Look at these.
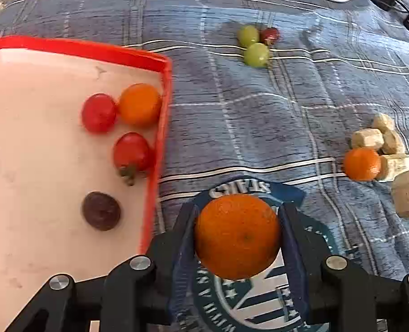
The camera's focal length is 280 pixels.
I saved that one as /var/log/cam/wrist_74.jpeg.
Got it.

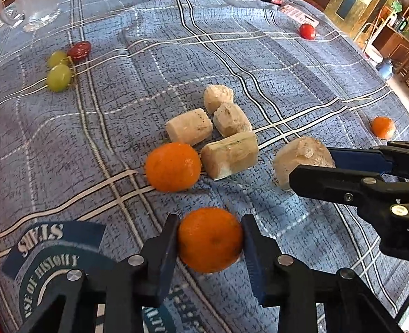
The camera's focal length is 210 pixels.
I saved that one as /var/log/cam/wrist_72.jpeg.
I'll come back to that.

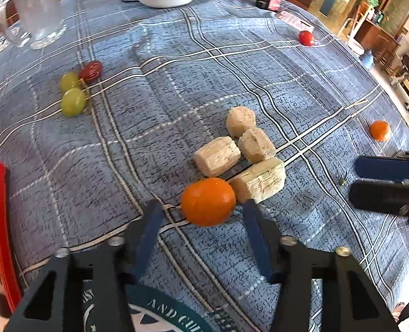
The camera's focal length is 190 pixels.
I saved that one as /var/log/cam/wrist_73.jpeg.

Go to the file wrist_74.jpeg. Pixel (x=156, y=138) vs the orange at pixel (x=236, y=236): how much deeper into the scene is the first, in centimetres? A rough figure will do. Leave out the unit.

11

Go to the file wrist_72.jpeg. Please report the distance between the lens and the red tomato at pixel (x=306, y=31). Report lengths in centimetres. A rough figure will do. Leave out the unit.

28

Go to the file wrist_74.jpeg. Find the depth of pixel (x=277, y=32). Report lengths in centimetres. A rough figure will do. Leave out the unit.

29

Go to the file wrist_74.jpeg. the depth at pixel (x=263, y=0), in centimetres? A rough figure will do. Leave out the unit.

35

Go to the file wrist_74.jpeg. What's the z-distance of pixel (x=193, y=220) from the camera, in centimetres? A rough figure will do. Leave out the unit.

11

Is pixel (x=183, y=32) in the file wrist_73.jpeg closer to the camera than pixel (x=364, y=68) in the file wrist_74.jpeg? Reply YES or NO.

YES

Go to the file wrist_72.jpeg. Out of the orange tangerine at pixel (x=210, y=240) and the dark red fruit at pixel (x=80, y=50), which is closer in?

orange tangerine

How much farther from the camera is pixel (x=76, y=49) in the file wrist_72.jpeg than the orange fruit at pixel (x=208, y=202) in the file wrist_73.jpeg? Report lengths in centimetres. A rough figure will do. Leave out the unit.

6

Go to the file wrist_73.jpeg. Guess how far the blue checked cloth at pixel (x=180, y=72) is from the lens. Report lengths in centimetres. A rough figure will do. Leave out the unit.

19

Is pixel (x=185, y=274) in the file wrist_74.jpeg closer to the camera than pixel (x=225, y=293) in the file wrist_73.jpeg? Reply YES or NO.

YES

